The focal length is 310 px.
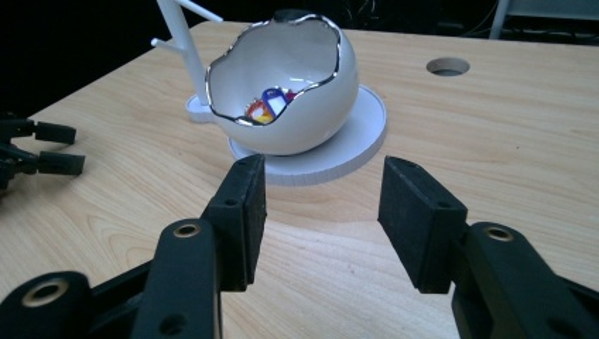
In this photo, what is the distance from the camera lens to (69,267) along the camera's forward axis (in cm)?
25.8

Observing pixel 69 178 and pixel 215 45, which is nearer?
pixel 69 178

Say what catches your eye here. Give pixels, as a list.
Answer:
- white egg-shaped bowl [297, 92]

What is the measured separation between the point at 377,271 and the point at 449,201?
0.492 feet

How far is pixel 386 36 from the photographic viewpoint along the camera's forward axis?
0.473 m

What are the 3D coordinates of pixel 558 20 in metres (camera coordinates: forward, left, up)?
(1.608, -1.367, 0.784)

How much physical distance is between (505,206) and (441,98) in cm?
15.2

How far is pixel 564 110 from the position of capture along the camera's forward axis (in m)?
0.291

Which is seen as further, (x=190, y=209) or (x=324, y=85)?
(x=190, y=209)

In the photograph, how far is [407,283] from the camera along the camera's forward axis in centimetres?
20.1

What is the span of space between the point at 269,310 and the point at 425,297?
10.1 cm

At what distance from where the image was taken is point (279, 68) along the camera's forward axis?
0.327 meters

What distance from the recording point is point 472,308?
6.7 cm

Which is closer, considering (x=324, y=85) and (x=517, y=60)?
(x=324, y=85)

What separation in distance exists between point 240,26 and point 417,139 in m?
0.480

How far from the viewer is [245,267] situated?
7.7cm

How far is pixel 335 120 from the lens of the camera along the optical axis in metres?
0.247

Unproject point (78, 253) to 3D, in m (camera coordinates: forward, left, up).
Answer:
(0.267, 0.194, -0.074)
